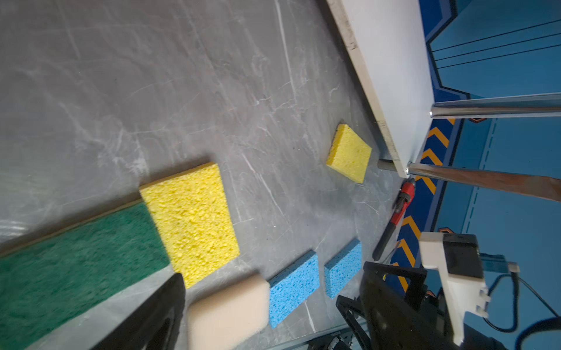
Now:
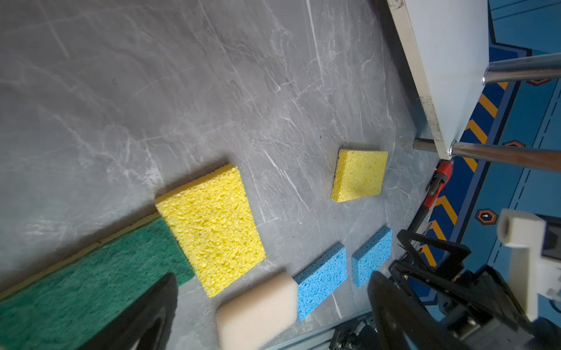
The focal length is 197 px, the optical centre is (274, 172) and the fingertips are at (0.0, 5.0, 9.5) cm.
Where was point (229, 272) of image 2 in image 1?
[203, 265]
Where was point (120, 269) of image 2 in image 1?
[99, 248]
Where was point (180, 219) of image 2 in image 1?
[161, 206]
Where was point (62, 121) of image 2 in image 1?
[65, 108]
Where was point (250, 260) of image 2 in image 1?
[224, 256]
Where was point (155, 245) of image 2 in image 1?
[135, 228]
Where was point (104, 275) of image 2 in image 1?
[83, 252]
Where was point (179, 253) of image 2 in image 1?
[156, 239]
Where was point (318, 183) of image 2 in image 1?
[292, 190]
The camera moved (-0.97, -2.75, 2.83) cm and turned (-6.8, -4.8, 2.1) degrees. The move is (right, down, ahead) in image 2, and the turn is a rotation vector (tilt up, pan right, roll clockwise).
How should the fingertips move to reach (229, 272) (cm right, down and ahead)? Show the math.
Match in image 1: (203, 265)
Lens distortion: small
Corrected for the turn = (203, 265) rotated by (6.8, 4.8, -2.1) degrees = (227, 238)
Shift in y = 238 - 272 = -34 px
Pixels from centre = 238 - 172 = 66 px
Depth = (focal length × move down - pixels from centre × move ahead) / shift = (197 × (-2.75) - 66 × 2.83) / (-34) = (-541.75 - 186.78) / (-34) = -728.53 / (-34) = 21.4 cm
Right of the camera ≈ -4.9 cm
Down from the camera ≈ 10.2 cm
From the fingertips = (right, down, depth) - fingertips = (-4.9, 10.2, 21.4) - (0.0, 5.0, 9.5) = (-4.9, 5.2, 11.9) cm
Between the fingers? no
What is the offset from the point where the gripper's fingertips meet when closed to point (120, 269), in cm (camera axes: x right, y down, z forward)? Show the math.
Match in image 1: (99, 248)
Lens distortion: small
Corrected for the turn = (99, 248) rotated by (6.8, 4.8, -2.1) degrees = (134, 224)
Shift in y = 224 - 269 = -45 px
Pixels from centre = 224 - 172 = 52 px
Depth = (focal length × move down - pixels from centre × move ahead) / shift = (197 × (-2.75) - 52 × 2.83) / (-45) = (-541.75 - 147.16) / (-45) = -688.91 / (-45) = 15.3 cm
Right of the camera ≈ -12.0 cm
Down from the camera ≈ 7.1 cm
From the fingertips = (right, down, depth) - fingertips = (-12.0, 7.1, 15.3) - (0.0, 5.0, 9.5) = (-12.0, 2.1, 5.8) cm
Between the fingers? no
